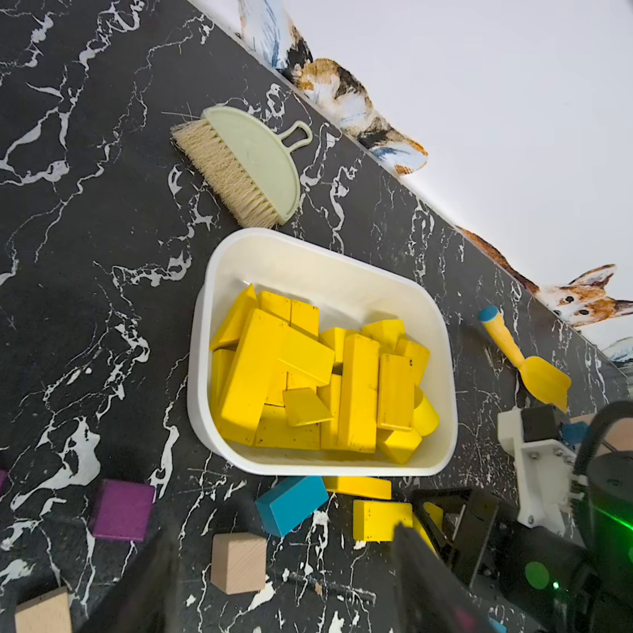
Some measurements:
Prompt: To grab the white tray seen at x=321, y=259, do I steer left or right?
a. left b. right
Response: b. right

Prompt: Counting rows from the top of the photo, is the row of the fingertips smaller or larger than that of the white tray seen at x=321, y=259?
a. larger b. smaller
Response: a. larger

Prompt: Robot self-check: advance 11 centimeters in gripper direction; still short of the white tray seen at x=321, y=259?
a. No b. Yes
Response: b. Yes

